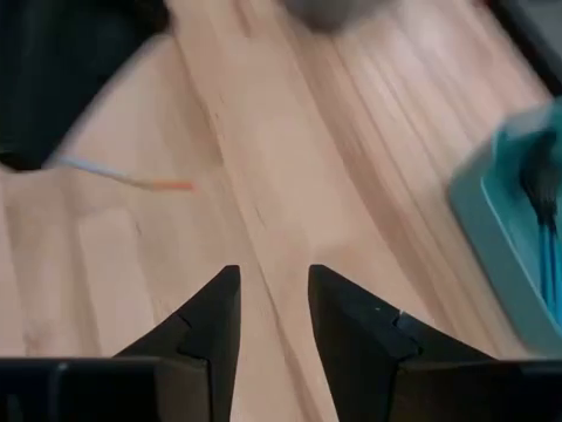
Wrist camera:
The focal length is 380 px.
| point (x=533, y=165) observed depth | 38 centimetres |
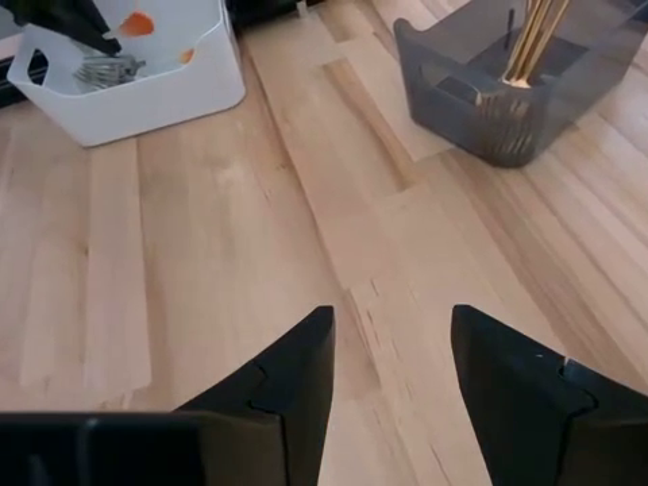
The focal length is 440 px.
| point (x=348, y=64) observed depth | 46 centimetres |
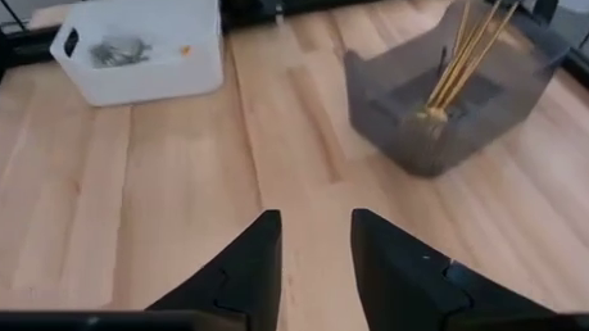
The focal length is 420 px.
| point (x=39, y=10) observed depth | 70 centimetres |
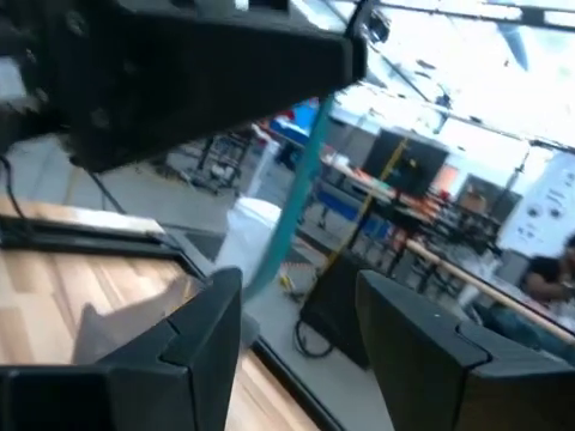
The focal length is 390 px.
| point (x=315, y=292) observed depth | 255 centimetres |
